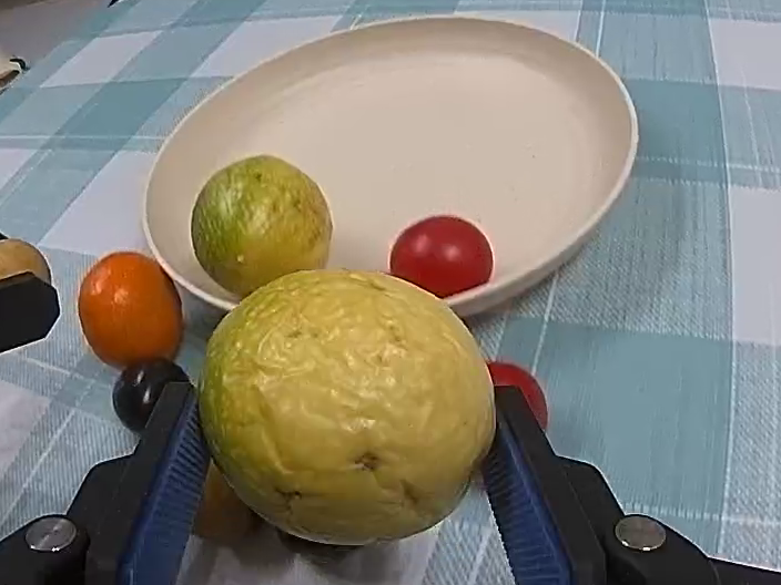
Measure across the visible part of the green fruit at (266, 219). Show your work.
True size ≈ 4.6 cm
Endpoints: (192, 247), (325, 197)
Size in pixels = √((325 - 192)² + (247 - 197)²) = 142 px
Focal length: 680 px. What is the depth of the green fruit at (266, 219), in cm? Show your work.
Depth = focal length · true size / size in pixels = 680 · 4.6 / 142 = 22.0 cm
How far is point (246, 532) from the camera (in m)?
0.18
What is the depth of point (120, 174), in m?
0.35
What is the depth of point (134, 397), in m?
0.20
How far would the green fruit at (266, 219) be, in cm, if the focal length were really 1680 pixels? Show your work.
Depth = focal length · true size / size in pixels = 1680 · 4.6 / 142 = 54.4 cm
